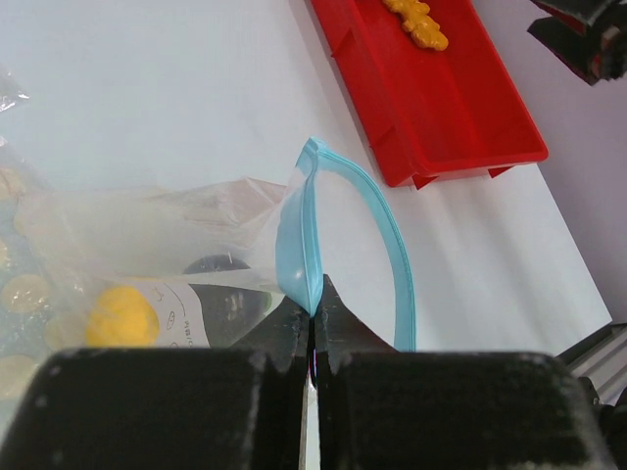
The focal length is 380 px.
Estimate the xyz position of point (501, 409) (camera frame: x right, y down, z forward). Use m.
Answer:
(0.016, 0.015, 0.033)

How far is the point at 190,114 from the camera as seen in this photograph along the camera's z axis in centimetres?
40.0

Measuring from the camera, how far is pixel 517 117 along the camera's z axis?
0.60m

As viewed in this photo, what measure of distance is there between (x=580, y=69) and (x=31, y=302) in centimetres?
50.7

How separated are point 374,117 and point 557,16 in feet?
0.69

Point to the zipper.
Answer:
[394,257]

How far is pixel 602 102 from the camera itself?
0.65 m

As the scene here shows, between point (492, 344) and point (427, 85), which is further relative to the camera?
point (427, 85)

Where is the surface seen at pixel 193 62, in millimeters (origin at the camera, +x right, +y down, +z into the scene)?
(-137, -187, 425)

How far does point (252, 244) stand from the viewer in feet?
1.14

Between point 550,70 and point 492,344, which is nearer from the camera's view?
point 492,344

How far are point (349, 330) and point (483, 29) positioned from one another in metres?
0.69

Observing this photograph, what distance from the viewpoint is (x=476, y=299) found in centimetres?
50.2

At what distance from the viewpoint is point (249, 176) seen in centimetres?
40.6

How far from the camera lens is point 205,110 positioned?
1.346 ft

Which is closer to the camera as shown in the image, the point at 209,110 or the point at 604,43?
the point at 604,43

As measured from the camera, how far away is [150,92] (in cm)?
38.7

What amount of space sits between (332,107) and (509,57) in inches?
18.80
